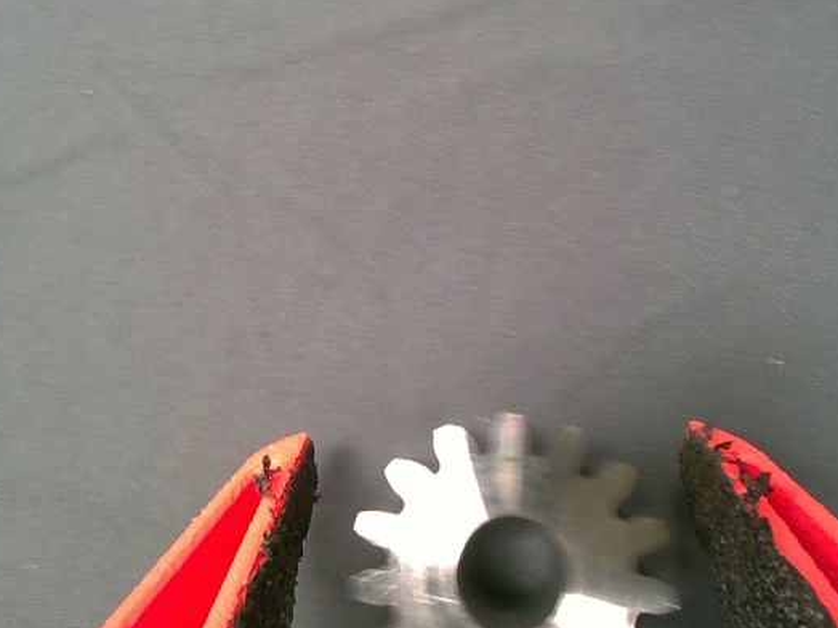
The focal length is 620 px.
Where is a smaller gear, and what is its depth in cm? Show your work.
Location: (510, 566)
Edge pixels: (386, 548), (654, 548)
Apparent size = 654 − 386 = 268 px
Physical size ≈ 3.8 cm
Depth = focal length × physical size ÷ apparent size = 620 × 3.8 ÷ 268 = 8.8 cm
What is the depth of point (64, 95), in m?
0.128
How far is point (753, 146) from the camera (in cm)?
11.1
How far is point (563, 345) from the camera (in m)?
0.107
